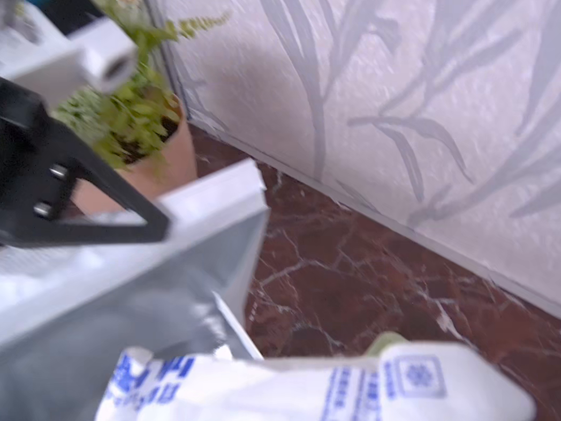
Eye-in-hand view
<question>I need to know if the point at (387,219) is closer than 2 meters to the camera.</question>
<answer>yes</answer>
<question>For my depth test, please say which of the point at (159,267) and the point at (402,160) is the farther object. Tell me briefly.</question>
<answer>The point at (402,160) is deeper.</answer>
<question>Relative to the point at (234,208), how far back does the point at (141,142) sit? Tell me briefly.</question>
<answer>Estimated 0.207 meters.</answer>
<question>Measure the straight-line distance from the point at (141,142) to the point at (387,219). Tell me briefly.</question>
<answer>I get 0.413 meters.</answer>
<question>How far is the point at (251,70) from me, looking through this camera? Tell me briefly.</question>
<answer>The depth is 0.696 meters.</answer>
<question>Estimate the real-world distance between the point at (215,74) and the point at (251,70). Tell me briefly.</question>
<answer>About 0.108 meters apart.</answer>
